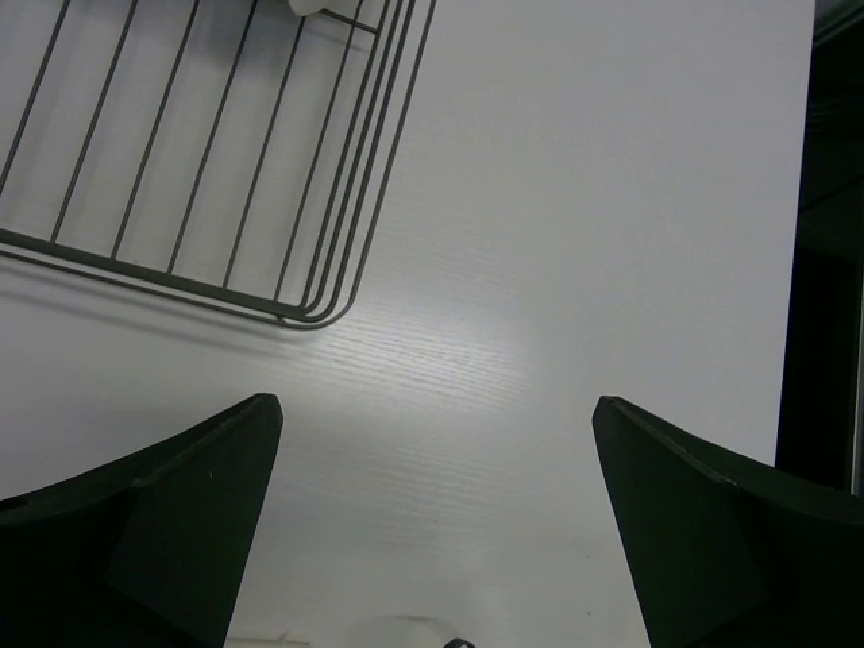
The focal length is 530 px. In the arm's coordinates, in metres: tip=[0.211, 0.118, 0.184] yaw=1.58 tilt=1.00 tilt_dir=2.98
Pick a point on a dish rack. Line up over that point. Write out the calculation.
Dish rack: pixel (199, 147)
Going straight down, the gripper lands at: (354, 401)
Error right in the picture ≈ -0.099 m
Error up in the picture ≈ 0.155 m
Picture right, in the arm's axes = (cos(yaw), sin(yaw)) = (cos(1.58), sin(1.58)) = (-0.009, 1.000)
Picture up, in the arm's axes = (-sin(yaw), cos(yaw)) = (-1.000, -0.009)
Move = error right * picture right + error up * picture up = -0.099 * (-0.009, 1.000) + 0.155 * (-1.000, -0.009) = (-0.154, -0.100) m
Target = tip + move = (0.211, 0.118) + (-0.154, -0.100) = (0.057, 0.018) m
Length of the move = sqrt((-0.154)^2 + (-0.100)^2) = 0.184 m
Already lined up (within 0.02 m)? 0.184 >= 0.02, so no
